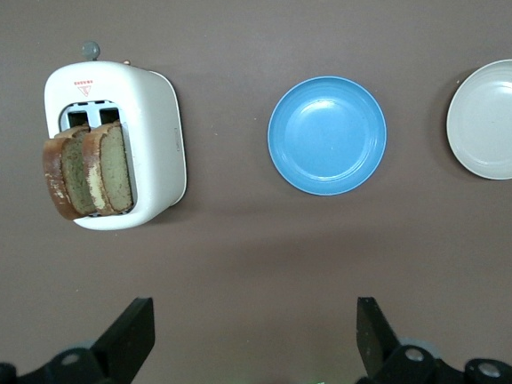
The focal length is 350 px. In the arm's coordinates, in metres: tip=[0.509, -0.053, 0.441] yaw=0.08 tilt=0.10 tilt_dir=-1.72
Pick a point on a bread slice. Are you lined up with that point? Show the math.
Bread slice: pixel (63, 165)
Spot straight below the gripper: (278, 163)
Gap right in the image ~ -0.236 m
Gap up in the image ~ 0.034 m
Image right, in the arm's axes = (cos(yaw), sin(yaw)) = (cos(0.08), sin(0.08)) = (0.997, 0.080)
Image up, in the arm's axes = (-sin(yaw), cos(yaw)) = (-0.080, 0.997)
Move = gap right * image right + gap up * image up = -0.236 * (0.997, 0.080) + 0.034 * (-0.080, 0.997) = (-0.238, 0.015) m
Goal = tip + move = (0.509, -0.053) + (-0.238, 0.015) = (0.271, -0.038) m
Length of the move = sqrt((-0.238)**2 + 0.015**2) = 0.238 m
Lined up (within 0.02 m)? 0.238 >= 0.02, so no
